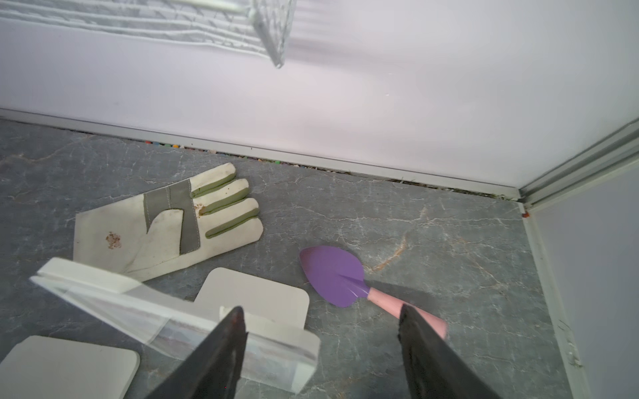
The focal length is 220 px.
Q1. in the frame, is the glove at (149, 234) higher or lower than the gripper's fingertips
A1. higher

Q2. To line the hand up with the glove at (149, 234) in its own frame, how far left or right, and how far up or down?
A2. 25.7 cm left, 11.1 cm down

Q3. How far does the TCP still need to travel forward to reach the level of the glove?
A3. approx. 20.7 cm

